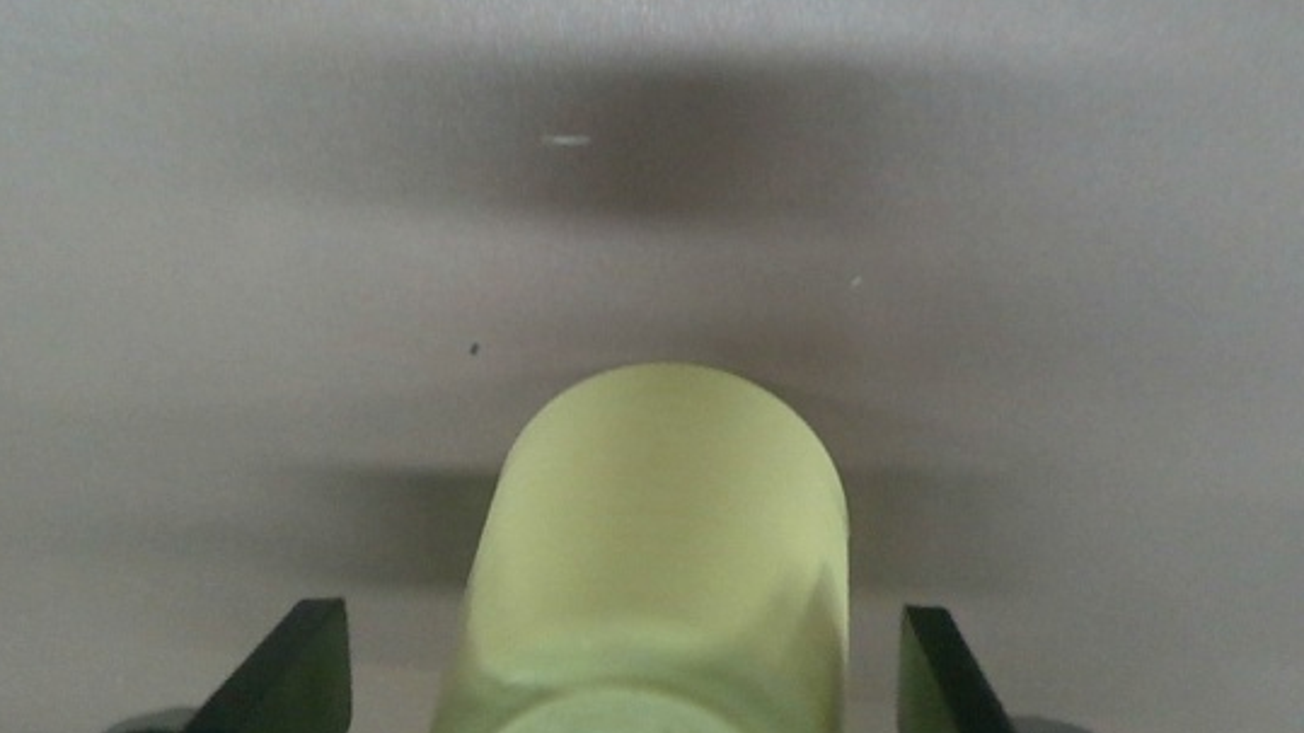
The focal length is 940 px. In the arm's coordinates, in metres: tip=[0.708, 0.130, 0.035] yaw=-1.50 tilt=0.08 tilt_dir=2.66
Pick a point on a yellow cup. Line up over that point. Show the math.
Yellow cup: pixel (654, 622)
Where the gripper would land: (634, 627)
Offset right in the image: about 0.007 m
Offset up in the image: about 0.024 m
Image right, in the arm's axes = (cos(yaw), sin(yaw)) = (cos(-1.50), sin(-1.50)) = (0.071, -0.997)
Image up, in the arm's axes = (-sin(yaw), cos(yaw)) = (0.997, 0.071)
Move = offset right * image right + offset up * image up = 0.007 * (0.071, -0.997) + 0.024 * (0.997, 0.071) = (0.024, -0.005) m
Goal = tip + move = (0.708, 0.130) + (0.024, -0.005) = (0.732, 0.125) m
Distance to move = sqrt(0.024^2 + (-0.005)^2) = 0.025 m
Lined up before moving (within 0.02 m)? 0.025 >= 0.02, so no
